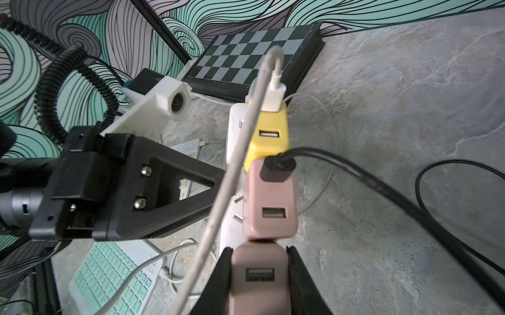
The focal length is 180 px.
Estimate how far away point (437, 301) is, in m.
0.152
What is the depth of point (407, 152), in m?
0.212
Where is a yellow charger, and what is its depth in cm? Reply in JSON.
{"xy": [271, 136], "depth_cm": 9.6}
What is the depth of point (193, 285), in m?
0.212
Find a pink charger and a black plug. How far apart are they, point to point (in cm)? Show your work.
Pink charger: pixel (271, 217), depth ≈ 8.6 cm
Black plug: pixel (276, 171), depth ≈ 8.3 cm
Difference across the image ≈ 2.1 cm
Depth difference = 8.6 - 8.3 = 0.3 cm
Straight-line distance = √(difference across the image² + depth difference²) = √(2.1² + 0.3²) = 2.1 cm
